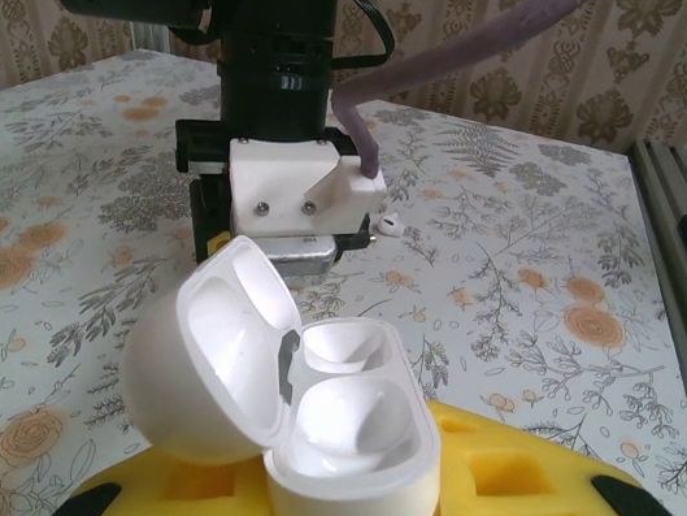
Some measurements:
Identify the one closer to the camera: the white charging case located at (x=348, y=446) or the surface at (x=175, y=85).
white charging case located at (x=348, y=446)
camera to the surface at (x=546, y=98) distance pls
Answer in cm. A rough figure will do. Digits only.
65
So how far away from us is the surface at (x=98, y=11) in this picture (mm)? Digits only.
215
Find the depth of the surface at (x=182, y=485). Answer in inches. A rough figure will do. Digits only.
3
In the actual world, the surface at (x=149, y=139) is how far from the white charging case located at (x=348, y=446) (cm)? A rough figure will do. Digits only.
51
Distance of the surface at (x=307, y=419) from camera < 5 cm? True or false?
false
